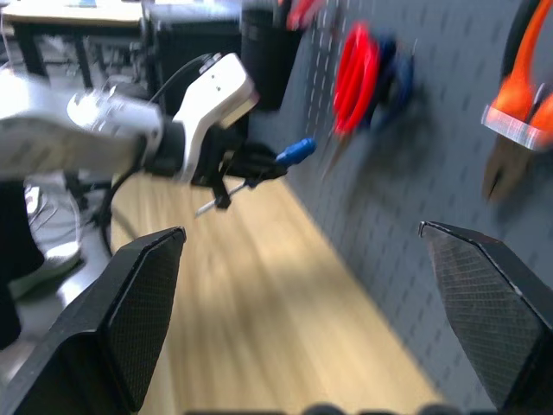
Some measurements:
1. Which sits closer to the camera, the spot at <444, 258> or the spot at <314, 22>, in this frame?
the spot at <444, 258>
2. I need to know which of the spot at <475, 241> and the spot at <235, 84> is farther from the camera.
the spot at <235, 84>
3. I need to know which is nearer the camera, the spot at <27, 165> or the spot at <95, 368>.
the spot at <95, 368>
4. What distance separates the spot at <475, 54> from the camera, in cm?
23.3 centimetres
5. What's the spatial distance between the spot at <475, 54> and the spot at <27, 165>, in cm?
32.0 centimetres
